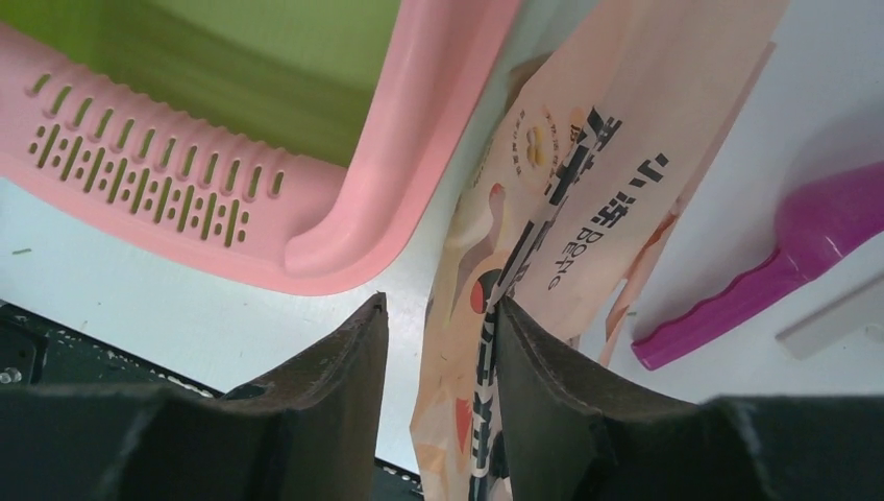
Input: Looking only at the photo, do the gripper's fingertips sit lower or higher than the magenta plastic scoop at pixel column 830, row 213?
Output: lower
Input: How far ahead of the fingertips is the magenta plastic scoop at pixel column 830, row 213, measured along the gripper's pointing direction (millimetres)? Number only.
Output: 93
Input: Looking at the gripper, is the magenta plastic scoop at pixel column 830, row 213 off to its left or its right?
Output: right
